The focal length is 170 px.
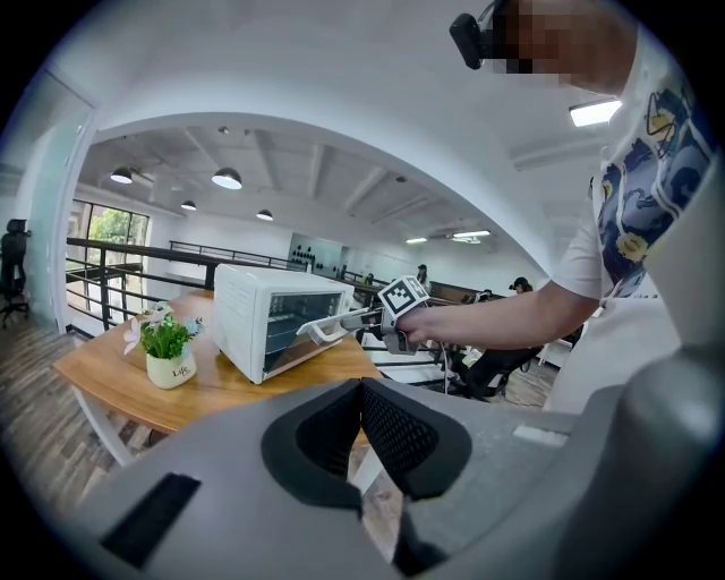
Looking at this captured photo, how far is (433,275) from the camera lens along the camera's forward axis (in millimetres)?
5603

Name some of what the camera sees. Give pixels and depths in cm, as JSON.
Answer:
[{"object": "oven", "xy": [266, 312], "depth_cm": 35.0}]

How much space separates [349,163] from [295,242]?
334.6 cm

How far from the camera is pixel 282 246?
546.5 cm

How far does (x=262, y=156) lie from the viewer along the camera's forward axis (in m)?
3.225

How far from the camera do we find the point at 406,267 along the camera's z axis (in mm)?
5828

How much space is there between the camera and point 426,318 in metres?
0.338

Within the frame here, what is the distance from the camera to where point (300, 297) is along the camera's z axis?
2.367ft

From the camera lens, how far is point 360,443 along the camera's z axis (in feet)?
1.022

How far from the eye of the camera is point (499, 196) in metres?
1.834

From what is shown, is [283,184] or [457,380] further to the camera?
[283,184]

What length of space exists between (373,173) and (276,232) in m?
3.724

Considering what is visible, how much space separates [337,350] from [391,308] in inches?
18.05

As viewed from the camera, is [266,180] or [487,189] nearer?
[487,189]

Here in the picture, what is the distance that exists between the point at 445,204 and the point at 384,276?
3015 mm

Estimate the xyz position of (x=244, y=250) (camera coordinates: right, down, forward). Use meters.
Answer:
(-3.999, -1.313, 5.037)

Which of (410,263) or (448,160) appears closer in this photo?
(448,160)

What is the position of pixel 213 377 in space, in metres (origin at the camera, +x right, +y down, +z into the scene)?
(-0.399, 0.237, 0.341)
